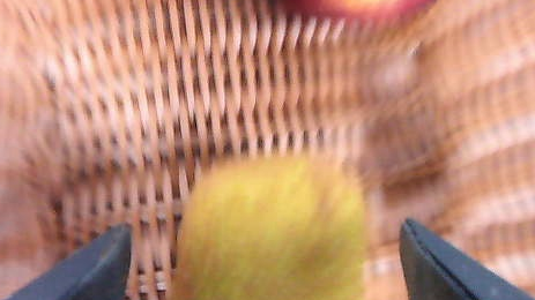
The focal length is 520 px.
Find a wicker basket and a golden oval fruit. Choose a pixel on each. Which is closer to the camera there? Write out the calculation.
Wicker basket: pixel (121, 89), depth ≈ 18.2 cm
Golden oval fruit: pixel (270, 272), depth ≈ 12.5 cm
Depths: 12.5 < 18.2
Closer: golden oval fruit
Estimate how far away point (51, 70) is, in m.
0.18
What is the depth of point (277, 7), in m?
0.19
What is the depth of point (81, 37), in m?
0.18
